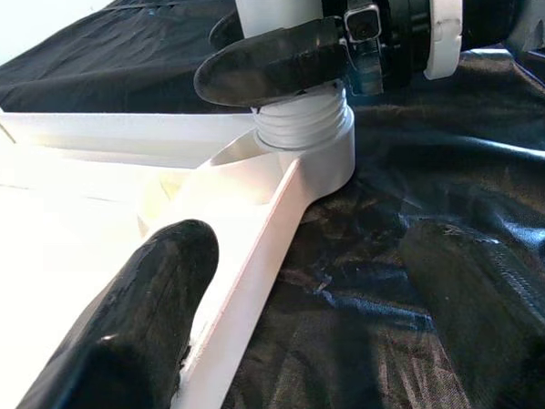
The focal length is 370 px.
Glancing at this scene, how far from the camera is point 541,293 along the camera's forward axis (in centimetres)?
6.1

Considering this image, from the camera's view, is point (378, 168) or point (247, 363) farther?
point (378, 168)

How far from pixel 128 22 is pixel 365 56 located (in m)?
0.612

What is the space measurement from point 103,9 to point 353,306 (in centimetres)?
81.1

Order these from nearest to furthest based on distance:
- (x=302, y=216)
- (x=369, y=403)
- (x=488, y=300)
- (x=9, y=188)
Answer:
(x=488, y=300)
(x=369, y=403)
(x=302, y=216)
(x=9, y=188)

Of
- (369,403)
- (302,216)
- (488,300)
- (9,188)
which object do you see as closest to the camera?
(488,300)

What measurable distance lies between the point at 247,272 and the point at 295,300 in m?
0.035

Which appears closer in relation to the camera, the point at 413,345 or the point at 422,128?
the point at 413,345

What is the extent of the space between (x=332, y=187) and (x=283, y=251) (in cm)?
4.7

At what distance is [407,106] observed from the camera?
0.753ft

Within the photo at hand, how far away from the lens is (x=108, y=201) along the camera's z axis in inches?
9.38

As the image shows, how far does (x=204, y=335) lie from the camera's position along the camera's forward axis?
0.111m

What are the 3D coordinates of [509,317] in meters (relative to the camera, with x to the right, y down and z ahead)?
(0.040, 0.019, 0.061)

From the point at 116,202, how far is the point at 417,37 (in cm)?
19.3

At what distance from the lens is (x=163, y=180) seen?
19.7cm

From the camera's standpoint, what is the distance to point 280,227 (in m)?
0.158

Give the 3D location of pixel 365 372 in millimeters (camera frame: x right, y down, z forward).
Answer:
(32, 57, 125)

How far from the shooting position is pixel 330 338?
138 mm

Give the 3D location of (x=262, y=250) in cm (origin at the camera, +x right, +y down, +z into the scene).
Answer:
(-0.4, 1.7, 14.0)

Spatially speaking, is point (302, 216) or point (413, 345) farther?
point (302, 216)

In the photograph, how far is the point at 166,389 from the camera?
0.072 metres

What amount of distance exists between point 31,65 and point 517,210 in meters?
0.670

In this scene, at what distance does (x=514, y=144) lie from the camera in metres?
0.184
